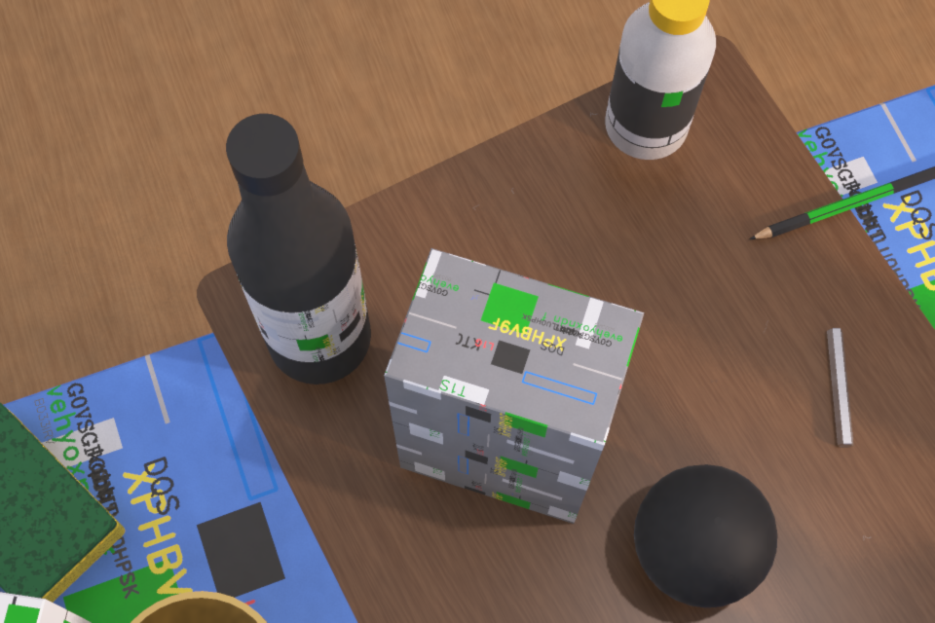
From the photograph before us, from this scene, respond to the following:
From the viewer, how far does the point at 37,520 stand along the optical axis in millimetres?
698

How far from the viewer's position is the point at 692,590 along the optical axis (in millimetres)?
659

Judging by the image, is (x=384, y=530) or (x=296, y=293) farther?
(x=384, y=530)

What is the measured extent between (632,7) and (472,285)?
1.414 meters

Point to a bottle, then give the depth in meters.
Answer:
[295,256], 0.603 meters

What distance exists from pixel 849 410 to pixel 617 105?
0.716 feet

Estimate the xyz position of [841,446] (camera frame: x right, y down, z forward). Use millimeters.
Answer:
(208, 75, 736)

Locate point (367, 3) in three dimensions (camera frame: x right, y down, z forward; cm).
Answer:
(-14.5, -44.7, 192.0)

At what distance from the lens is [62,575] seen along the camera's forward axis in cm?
69.0

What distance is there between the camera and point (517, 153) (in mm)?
803

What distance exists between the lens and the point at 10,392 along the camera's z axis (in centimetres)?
171.0

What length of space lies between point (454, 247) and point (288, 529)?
19.0 cm

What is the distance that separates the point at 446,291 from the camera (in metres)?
0.592

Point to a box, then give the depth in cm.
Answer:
(506,384), 57.7 cm

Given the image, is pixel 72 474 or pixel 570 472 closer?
pixel 570 472

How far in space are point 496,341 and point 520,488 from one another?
13.1cm

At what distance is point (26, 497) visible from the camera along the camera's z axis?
702 mm

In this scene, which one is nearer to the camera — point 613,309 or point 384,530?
point 613,309

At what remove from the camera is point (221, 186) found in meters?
1.815
